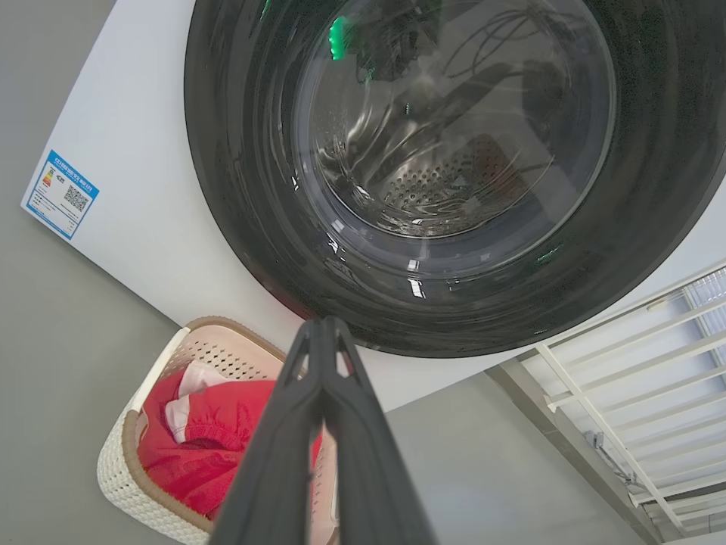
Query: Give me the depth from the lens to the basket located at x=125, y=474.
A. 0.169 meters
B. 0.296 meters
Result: B.
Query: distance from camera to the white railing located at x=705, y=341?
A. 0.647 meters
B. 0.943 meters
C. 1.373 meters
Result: C.
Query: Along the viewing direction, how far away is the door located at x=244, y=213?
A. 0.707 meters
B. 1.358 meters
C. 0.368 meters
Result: C.
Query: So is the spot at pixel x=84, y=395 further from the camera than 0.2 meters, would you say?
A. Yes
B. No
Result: A.
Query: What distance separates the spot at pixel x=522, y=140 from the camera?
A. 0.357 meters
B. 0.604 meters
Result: A.
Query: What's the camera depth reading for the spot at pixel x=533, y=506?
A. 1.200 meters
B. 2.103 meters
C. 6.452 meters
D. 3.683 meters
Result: A.
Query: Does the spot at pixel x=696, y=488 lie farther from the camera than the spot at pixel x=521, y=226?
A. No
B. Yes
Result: B.
